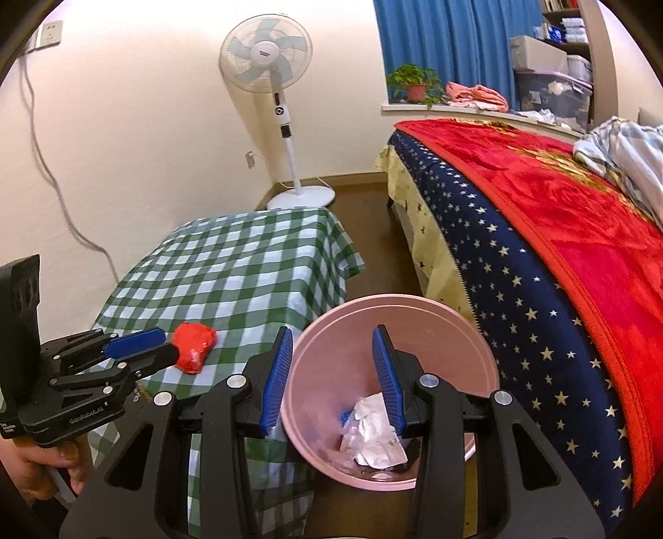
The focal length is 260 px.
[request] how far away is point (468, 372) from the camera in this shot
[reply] about 27.0 centimeters
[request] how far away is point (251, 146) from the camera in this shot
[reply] about 124.0 centimeters
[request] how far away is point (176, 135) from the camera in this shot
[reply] about 64.4 centimeters
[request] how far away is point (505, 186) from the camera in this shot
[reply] about 27.5 centimeters
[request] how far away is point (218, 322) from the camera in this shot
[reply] about 33.8 centimeters
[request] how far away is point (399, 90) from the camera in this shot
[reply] about 133.3 centimeters
